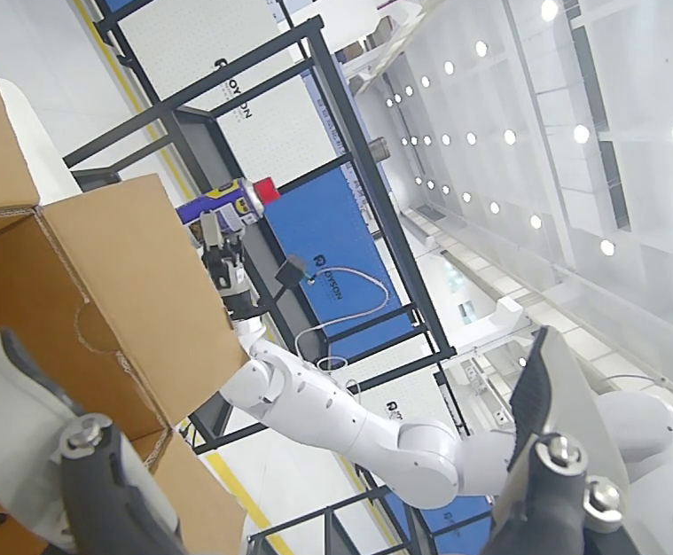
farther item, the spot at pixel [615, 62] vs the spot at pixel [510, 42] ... the spot at pixel [510, 42]
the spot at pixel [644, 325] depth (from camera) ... 17 feet
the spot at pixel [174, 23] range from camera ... 9 feet
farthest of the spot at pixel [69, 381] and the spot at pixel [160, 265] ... the spot at pixel [160, 265]
